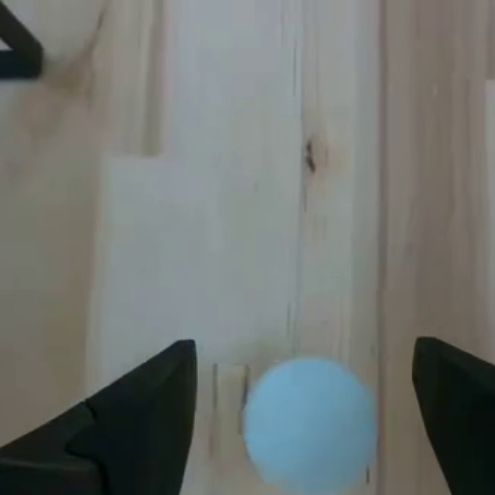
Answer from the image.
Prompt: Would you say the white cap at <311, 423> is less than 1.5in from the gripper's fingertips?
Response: yes

